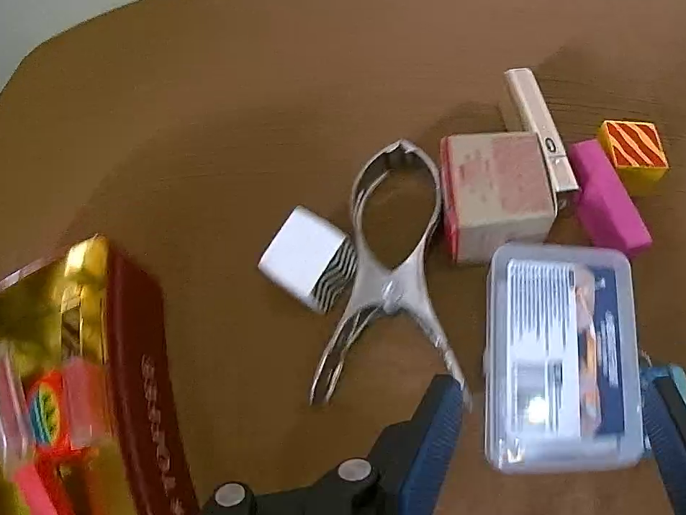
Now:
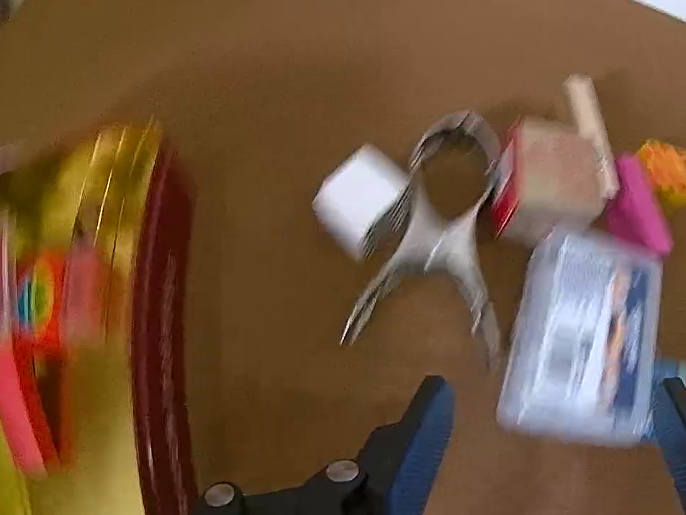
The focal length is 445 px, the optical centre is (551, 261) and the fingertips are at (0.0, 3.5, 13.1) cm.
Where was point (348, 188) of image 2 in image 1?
[290, 249]
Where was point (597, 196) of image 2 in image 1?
[549, 196]
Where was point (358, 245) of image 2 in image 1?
[314, 299]
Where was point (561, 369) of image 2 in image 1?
[533, 400]
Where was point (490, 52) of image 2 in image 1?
[425, 62]
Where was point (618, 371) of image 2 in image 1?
[599, 387]
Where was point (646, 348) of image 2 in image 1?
[627, 355]
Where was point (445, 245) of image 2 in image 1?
[398, 284]
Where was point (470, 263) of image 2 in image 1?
[425, 298]
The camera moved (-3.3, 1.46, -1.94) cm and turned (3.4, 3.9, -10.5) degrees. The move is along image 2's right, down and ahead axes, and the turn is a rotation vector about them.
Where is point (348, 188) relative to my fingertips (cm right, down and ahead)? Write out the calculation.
In image 1: (290, 249)
Lens distortion: too large to triangulate
Depth ~ 18.1 cm
Right of the camera ~ -9.0 cm
Down from the camera ~ -3.2 cm
From the fingertips = (right, down, depth) - fingertips = (-9.0, -3.2, 18.1) - (0.0, 3.5, 13.1) = (-9.0, -6.7, 5.0) cm
Would closing now pinch that exact spot? no
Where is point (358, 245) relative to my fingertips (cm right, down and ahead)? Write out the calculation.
In image 1: (314, 299)
Lens distortion: too large to triangulate
Depth ~ 18.6 cm
Right of the camera ~ -8.6 cm
Down from the camera ~ -0.7 cm
From the fingertips = (right, down, depth) - fingertips = (-8.6, -0.7, 18.6) - (0.0, 3.5, 13.1) = (-8.6, -4.2, 5.5) cm
Would closing now pinch that exact spot? no
